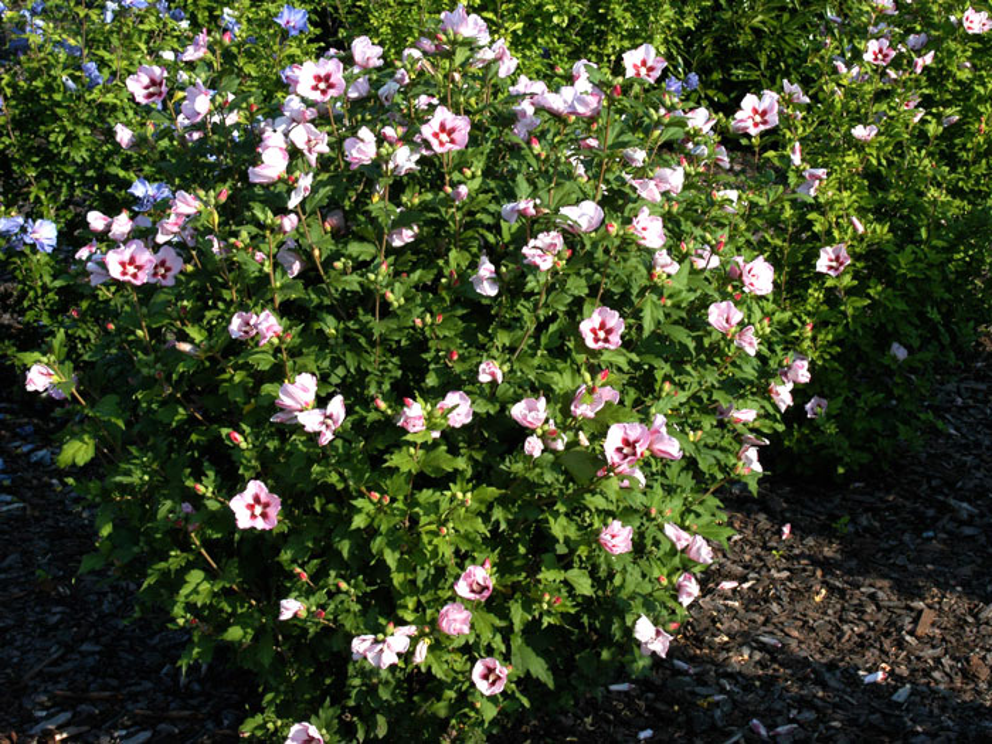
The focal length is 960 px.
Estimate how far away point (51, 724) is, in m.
3.09
